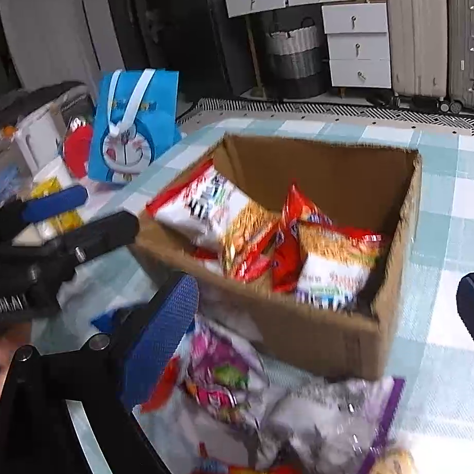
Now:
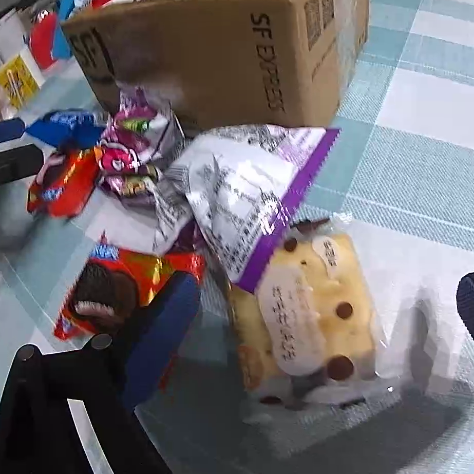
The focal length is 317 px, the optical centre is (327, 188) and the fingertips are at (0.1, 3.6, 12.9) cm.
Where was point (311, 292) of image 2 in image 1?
out of view
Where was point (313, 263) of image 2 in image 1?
out of view
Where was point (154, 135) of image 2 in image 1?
[252, 390]
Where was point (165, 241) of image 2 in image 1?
[266, 460]
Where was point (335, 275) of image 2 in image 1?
out of view
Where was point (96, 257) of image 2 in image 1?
[208, 471]
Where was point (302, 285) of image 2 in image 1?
out of view
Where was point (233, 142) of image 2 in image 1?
[327, 409]
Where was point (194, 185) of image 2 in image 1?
[298, 437]
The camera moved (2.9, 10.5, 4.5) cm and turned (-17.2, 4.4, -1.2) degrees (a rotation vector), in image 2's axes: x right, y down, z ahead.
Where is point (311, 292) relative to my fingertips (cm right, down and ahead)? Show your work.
In image 1: out of view, so can't triangulate
Estimated depth: about 14.2 cm
Right of the camera: about -0.7 cm
Down from the camera: about 4.9 cm
From the fingertips = (right, down, depth) - fingertips = (-0.7, 4.9, 14.2) - (0.1, 3.6, 12.9) = (-0.8, 1.3, 1.3) cm
Between the fingers? maybe
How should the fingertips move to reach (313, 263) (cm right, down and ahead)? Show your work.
In image 1: out of view, so can't triangulate
Estimated depth: about 15.1 cm
Right of the camera = (x - centre x) * depth / focal length = (313 - 327) * 15.1 / 317 = -0.7 cm
Down from the camera = (y - centre y) * depth / focal length = (263 - 188) * 15.1 / 317 = 3.6 cm
From the fingertips = (right, down, depth) - fingertips = (-0.7, 3.6, 15.1) - (0.1, 3.6, 12.9) = (-0.8, 0.0, 2.2) cm
Between the fingers? no
